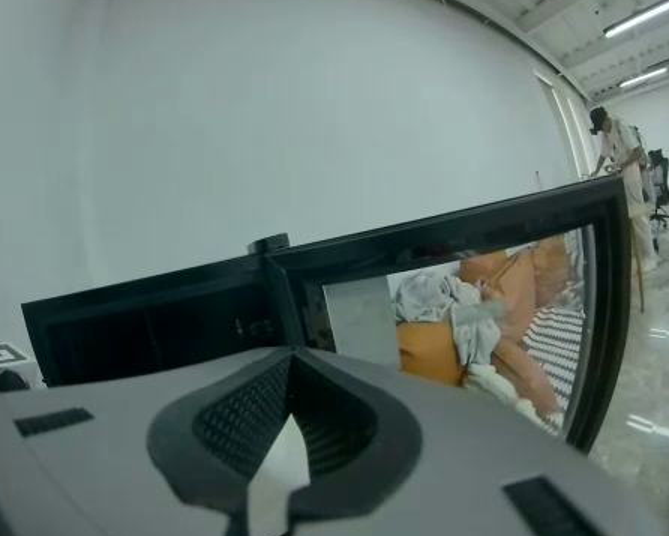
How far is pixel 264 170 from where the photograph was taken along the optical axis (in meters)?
0.696

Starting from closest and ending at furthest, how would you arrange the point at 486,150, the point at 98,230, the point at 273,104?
1. the point at 98,230
2. the point at 273,104
3. the point at 486,150

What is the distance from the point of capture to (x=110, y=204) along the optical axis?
0.505 m

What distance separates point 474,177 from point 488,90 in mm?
789

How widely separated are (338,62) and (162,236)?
1.011 metres

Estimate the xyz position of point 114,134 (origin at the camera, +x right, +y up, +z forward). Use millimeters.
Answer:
(-748, 450, 478)

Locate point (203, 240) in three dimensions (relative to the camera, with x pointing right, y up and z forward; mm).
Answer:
(-414, 80, 639)

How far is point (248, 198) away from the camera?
68.3 centimetres

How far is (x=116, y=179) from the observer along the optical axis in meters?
0.504

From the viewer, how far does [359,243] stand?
0.190m

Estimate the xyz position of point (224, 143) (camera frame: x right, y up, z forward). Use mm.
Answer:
(-365, 419, 635)

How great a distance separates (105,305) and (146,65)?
97.8 cm

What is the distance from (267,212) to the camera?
28.00 inches

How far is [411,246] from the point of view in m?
0.183

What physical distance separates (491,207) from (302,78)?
3.033ft

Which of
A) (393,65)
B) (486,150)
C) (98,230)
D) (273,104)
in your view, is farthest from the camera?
(486,150)

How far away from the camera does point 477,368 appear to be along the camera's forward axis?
680 mm

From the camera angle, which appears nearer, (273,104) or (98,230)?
(98,230)

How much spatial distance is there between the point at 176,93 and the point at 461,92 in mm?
1484

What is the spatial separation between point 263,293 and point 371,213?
2.193 ft

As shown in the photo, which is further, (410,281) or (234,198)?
(410,281)

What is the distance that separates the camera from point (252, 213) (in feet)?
2.273

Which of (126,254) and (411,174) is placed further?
(411,174)
